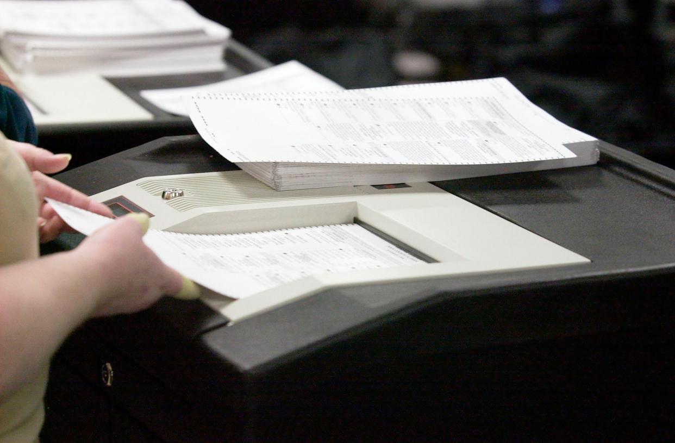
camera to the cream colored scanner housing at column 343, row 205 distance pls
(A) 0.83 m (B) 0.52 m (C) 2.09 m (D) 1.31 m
D
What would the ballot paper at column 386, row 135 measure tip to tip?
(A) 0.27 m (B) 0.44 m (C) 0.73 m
B
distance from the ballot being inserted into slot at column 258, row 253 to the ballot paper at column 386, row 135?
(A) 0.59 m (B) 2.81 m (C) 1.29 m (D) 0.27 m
D
